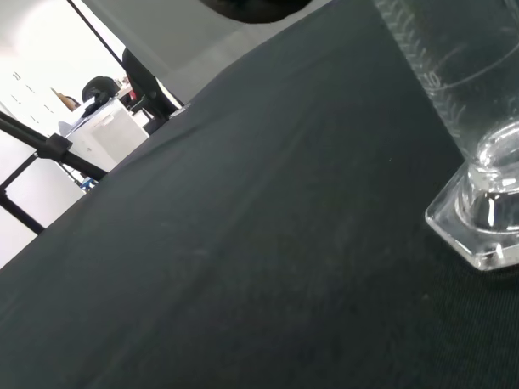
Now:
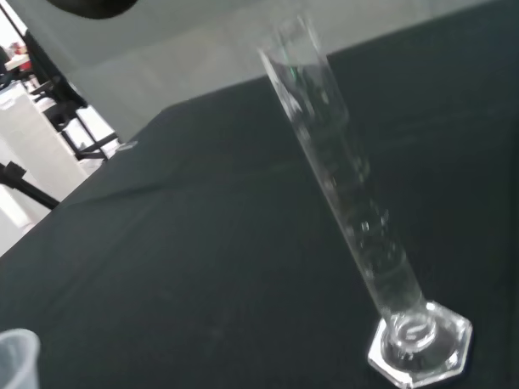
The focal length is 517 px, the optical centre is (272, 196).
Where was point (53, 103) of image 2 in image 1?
[151, 116]
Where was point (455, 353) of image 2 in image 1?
out of view
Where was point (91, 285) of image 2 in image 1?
[102, 236]
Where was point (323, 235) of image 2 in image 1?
[371, 106]
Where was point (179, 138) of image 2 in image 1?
[229, 84]
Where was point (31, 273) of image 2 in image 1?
[59, 239]
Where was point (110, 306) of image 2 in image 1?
[110, 251]
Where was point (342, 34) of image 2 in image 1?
out of view
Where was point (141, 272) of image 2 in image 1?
[152, 210]
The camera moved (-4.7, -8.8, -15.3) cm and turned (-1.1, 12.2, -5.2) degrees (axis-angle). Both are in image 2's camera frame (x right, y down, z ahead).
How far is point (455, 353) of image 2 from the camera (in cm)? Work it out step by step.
In image 1: out of view, so can't triangulate
Depth by eye ≈ 29.3 cm
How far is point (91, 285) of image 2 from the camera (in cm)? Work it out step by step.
In image 1: (102, 236)
Lens distortion: small
Without the rotation = (102, 236) rotated by (1.1, -12.2, 5.2) degrees = (-34, 207)
Disparity in x = -34 − 91 = -125 px
Pixels from centre = -34 − 272 = -306 px
Depth = (focal length × move right − pixels from centre × move ahead) / disparity = (517 × (-4.7) − (-306) × (-15.3)) / (-125) = (-2429.9 − 4681.8) / (-125) = -7111.7 / (-125) = 56.9 cm
